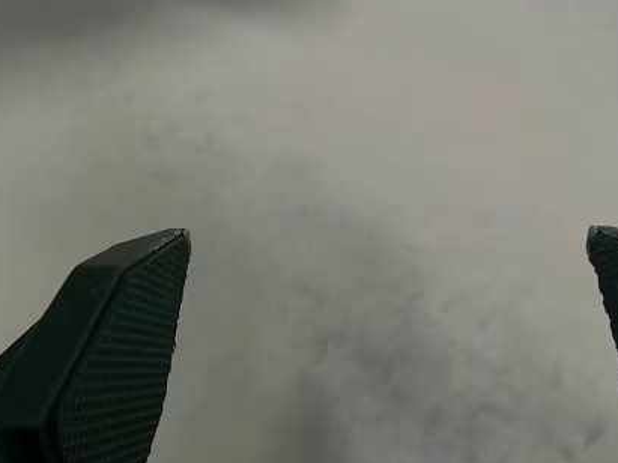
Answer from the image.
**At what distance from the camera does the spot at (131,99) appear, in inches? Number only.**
8.6

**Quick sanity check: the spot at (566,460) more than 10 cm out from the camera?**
yes

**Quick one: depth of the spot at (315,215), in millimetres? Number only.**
199

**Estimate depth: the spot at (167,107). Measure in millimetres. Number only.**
220

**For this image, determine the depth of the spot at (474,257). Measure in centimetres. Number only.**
20.0

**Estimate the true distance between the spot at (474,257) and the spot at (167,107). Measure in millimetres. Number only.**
123

